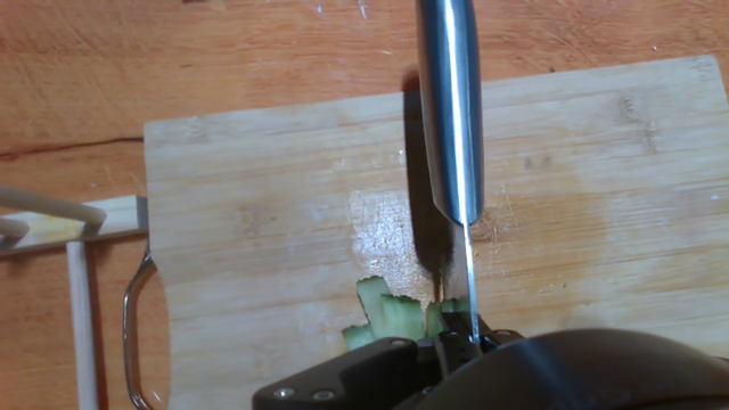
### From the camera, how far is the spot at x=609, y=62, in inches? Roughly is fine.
12 inches.

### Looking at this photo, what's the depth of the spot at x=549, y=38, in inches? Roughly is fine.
12 inches.

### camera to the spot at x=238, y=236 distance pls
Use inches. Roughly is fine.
11 inches.

